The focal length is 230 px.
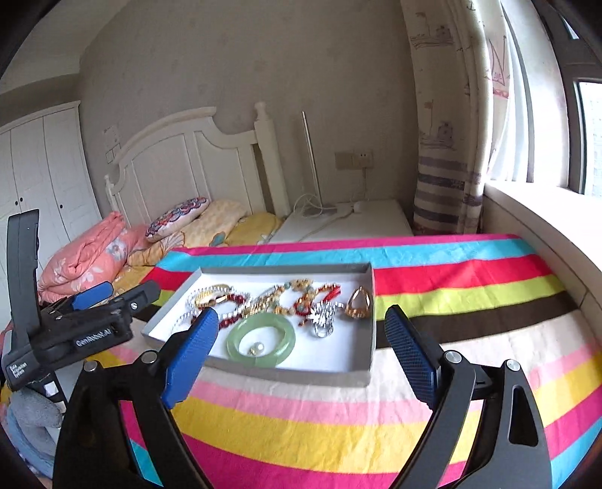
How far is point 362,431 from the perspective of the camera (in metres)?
0.142

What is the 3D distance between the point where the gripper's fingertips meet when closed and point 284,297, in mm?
196

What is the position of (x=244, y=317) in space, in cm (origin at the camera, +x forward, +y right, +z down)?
(26.7, -7.0, 8.4)

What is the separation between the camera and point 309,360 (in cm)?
22.2

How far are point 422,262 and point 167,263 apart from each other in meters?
0.531

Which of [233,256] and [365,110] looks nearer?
[233,256]

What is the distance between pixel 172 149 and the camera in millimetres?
1114

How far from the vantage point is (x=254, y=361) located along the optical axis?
206mm

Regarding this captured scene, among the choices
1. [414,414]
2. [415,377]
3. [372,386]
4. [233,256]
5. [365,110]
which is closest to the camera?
[415,377]

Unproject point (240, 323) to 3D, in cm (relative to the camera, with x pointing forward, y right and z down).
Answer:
(26.0, -7.4, 8.9)

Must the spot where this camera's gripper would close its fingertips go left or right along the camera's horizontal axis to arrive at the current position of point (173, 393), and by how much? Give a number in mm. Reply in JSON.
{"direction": "left", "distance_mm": 44}

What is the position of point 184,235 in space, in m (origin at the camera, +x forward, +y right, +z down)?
(0.891, -0.498, -0.055)

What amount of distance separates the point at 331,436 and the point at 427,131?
81.5 cm

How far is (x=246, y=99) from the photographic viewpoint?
3.114 feet

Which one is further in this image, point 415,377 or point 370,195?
point 370,195

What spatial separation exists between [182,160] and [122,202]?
81.5cm

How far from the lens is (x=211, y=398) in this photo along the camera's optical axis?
0.189 metres

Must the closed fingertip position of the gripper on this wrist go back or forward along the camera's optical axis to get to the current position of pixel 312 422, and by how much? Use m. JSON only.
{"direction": "forward", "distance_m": 0.029}

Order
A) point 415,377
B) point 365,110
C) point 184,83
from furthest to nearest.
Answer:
point 184,83 → point 365,110 → point 415,377

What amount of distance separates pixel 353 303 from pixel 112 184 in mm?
2059

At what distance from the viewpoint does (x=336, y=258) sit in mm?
394

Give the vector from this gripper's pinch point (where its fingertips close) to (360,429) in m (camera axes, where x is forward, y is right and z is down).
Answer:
(0.015, 0.046, 0.113)

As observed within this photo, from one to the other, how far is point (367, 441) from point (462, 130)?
794 millimetres

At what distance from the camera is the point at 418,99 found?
61.4 cm

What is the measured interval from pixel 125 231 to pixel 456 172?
1.574 m

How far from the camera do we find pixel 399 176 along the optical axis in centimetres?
97.8
